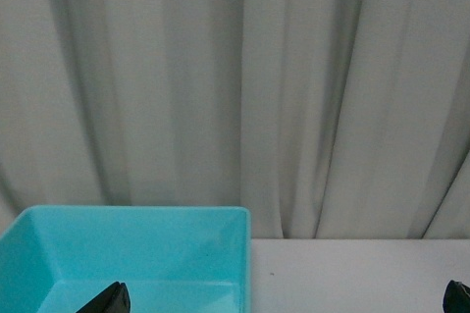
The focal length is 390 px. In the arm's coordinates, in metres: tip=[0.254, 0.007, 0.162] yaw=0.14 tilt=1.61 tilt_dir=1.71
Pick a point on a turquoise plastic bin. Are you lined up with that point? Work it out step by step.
Turquoise plastic bin: at (181, 258)
Where the gripper would land, going straight down: below the picture
Offset right in the picture: about -0.077 m
Offset up in the picture: about 0.290 m
Picture right, in the arm's axes = (cos(yaw), sin(yaw)) = (cos(0.14), sin(0.14)) = (0.990, 0.140)
Picture up, in the arm's axes = (-sin(yaw), cos(yaw)) = (-0.140, 0.990)
Move = offset right * picture right + offset up * picture up = -0.077 * (0.990, 0.140) + 0.290 * (-0.140, 0.990) = (-0.117, 0.276) m
Goal = tip + move = (0.254, 0.007) + (-0.117, 0.276) = (0.137, 0.283) m
Length of the move = sqrt((-0.117)^2 + 0.276^2) = 0.300 m
Lined up (within 0.02 m)? 0.300 >= 0.02, so no
